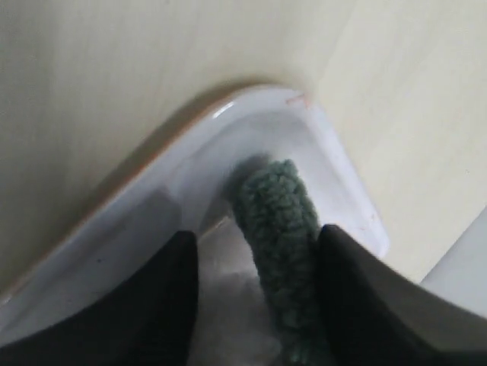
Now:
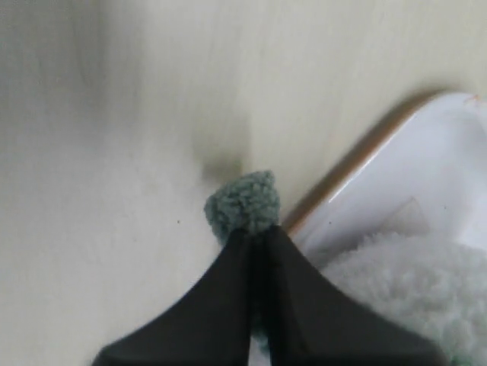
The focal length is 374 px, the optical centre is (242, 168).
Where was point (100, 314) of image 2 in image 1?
out of view
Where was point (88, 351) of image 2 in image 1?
out of view
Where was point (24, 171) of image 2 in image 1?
out of view
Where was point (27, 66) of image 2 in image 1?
out of view
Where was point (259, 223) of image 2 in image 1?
moved
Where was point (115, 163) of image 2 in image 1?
out of view
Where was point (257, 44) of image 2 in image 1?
out of view
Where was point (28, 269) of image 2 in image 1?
out of view
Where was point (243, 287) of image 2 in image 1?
on the gripper
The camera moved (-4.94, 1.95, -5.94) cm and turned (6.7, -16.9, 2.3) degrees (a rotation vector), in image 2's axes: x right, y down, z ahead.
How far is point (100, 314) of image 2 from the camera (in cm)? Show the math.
Match in image 1: out of view, so can't triangulate
Depth by eye ≈ 16.6 cm
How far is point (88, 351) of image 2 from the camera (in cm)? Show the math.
Match in image 1: out of view, so can't triangulate
Depth by eye ≈ 17.4 cm
